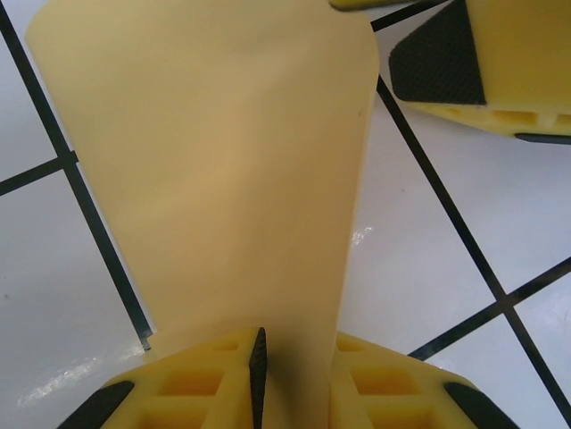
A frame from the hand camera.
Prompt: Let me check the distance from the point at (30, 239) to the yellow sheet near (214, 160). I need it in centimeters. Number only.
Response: 5.8

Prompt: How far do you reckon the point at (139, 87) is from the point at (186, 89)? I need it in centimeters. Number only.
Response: 1.4

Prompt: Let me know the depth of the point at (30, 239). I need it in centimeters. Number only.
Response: 10.1

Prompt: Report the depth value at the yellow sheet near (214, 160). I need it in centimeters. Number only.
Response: 10.8

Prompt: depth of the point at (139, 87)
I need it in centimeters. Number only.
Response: 10.9

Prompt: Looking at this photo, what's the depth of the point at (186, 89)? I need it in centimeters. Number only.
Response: 11.0

